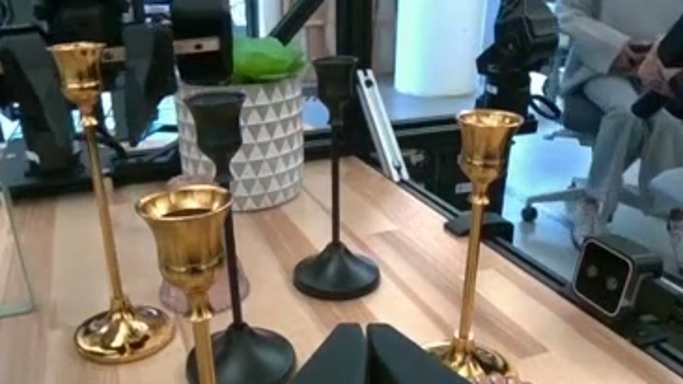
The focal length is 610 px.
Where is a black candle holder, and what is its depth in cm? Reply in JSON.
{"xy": [334, 274], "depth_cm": 46.9}
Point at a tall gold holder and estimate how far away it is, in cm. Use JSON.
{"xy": [124, 334], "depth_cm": 40.5}
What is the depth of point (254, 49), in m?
0.580
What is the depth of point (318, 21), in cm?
75.1
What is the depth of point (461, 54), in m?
4.120
